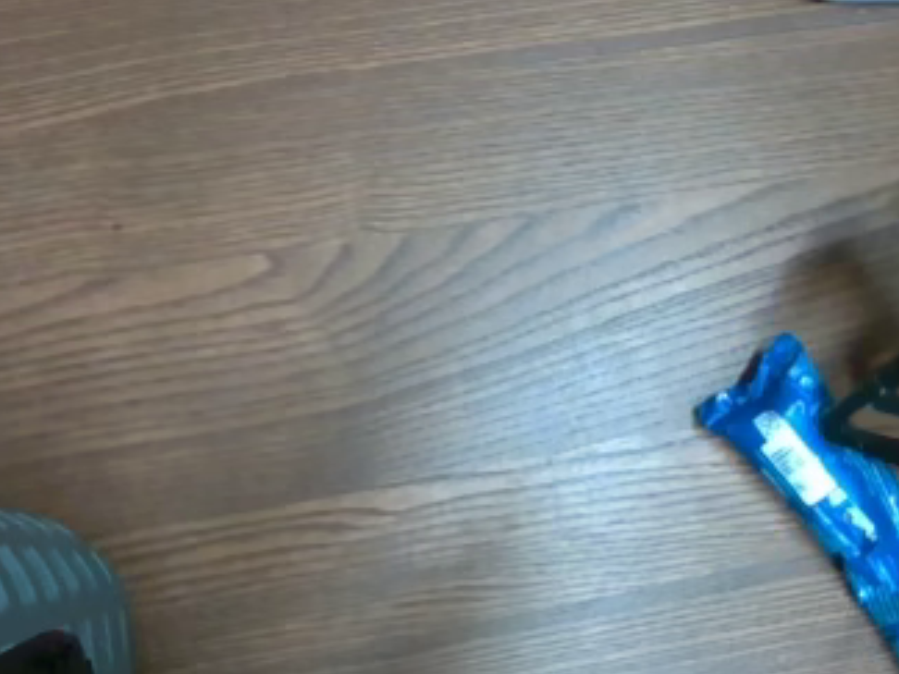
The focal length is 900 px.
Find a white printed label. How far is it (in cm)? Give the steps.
Location: (789, 456)
Endpoints: (759, 416), (825, 498)
Apparent size = sqrt((825 - 759)^2 + (498 - 416)^2) = 105 px
Actual size: about 5.1 cm
Depth = focal length * actual size / apparent size = 900 * 5.1 / 105 = 43.7 cm
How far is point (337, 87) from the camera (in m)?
0.463
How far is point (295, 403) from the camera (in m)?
0.439
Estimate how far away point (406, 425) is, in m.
0.443
